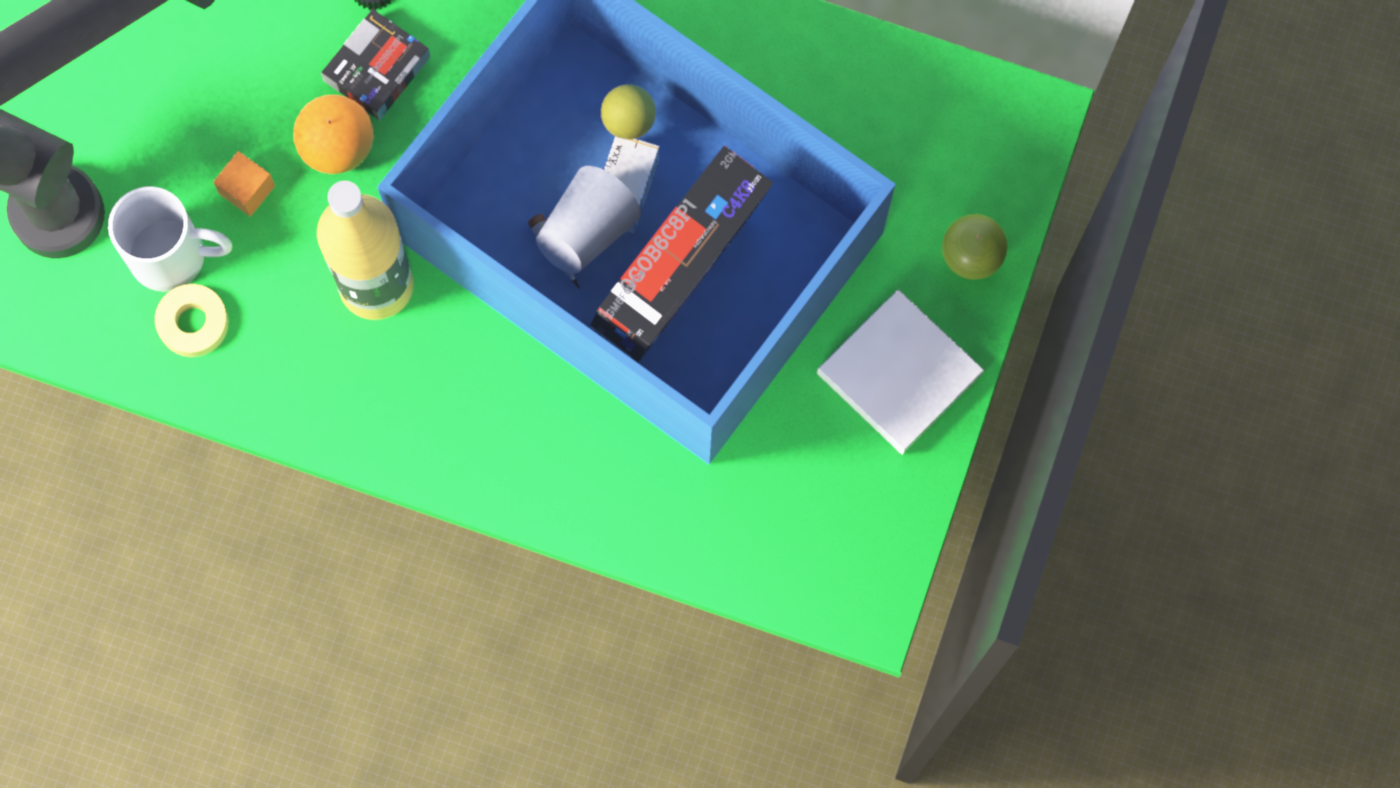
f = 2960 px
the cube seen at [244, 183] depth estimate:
2.98 metres.
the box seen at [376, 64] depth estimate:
3.03 metres.
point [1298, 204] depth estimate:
3.82 metres.
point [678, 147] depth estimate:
3.04 metres.
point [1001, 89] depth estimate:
3.06 metres.
